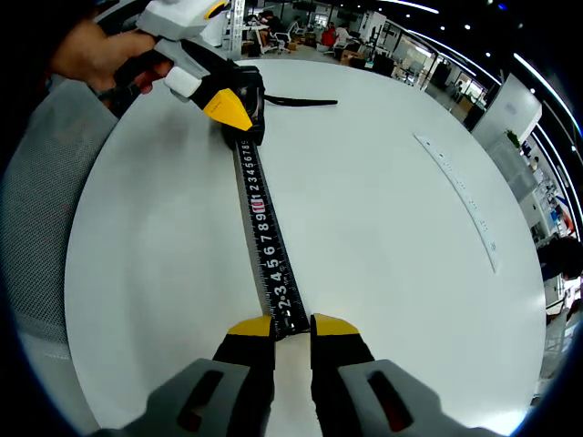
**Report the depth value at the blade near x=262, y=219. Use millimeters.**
Roughly 148 millimeters

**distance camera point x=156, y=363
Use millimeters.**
Roughly 90 millimeters

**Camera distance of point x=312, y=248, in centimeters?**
Roughly 16 centimeters

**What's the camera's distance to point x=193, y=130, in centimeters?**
Roughly 21 centimeters

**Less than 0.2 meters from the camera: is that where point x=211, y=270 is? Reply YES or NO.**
YES

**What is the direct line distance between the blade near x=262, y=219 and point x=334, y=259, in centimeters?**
Roughly 7 centimeters

